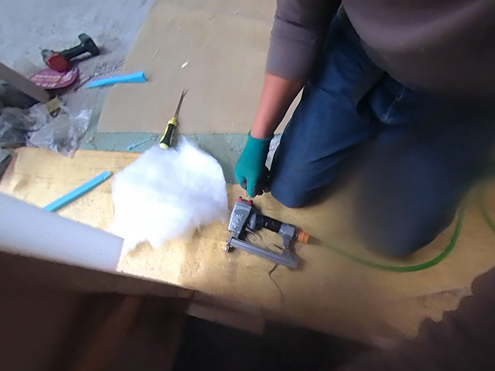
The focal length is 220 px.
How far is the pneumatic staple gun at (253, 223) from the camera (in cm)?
56.8
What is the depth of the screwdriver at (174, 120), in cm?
74.5
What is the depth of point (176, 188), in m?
0.603
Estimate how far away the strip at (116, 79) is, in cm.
84.2
